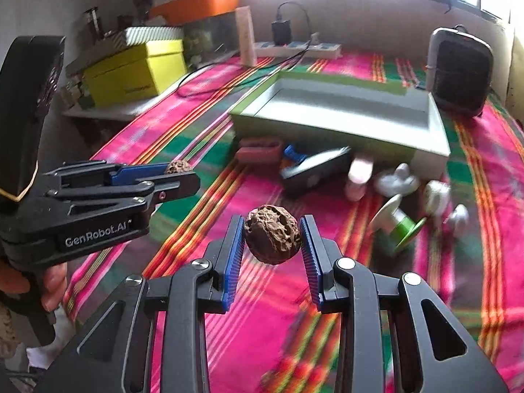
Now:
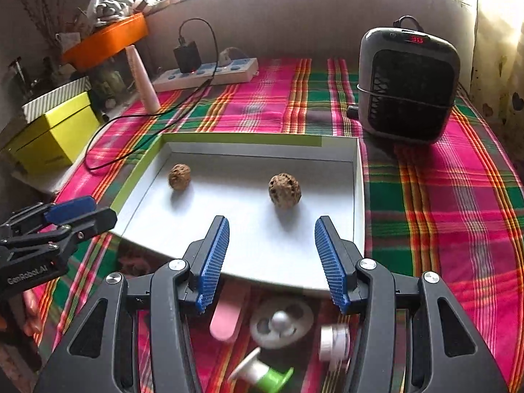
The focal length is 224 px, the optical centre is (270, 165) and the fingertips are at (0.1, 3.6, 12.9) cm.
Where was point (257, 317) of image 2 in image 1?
[382, 173]
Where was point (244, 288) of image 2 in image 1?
[371, 154]
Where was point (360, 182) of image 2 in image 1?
[434, 114]
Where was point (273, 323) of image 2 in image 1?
[398, 172]
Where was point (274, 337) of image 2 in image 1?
[399, 184]
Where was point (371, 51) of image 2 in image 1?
[437, 41]
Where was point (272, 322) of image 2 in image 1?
[397, 172]
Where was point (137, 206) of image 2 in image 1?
[261, 108]
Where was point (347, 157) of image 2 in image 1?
[422, 105]
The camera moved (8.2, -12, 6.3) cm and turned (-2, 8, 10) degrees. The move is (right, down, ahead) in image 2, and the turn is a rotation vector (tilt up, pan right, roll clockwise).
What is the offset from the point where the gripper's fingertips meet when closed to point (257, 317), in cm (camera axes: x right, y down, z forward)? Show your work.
Same point in image 1: (382, 173)
Lens distortion: too large to triangulate
Depth ≈ 12.8 cm
Right of the camera ≈ -0.9 cm
Down from the camera ≈ 10.5 cm
Offset = (right, down, depth) − fingertips = (-0.9, 10.5, 12.8) − (0.1, 3.6, 12.9) = (-1.0, 6.9, -0.1) cm
Between the fingers? no
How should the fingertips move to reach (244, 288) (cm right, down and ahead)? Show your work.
Same point in image 1: (371, 154)
Lens distortion: too large to triangulate
Depth ≈ 14.2 cm
Right of the camera ≈ -1.9 cm
Down from the camera ≈ 8.8 cm
Offset = (right, down, depth) − fingertips = (-1.9, 8.8, 14.2) − (0.1, 3.6, 12.9) = (-2.0, 5.2, 1.3) cm
Between the fingers? no
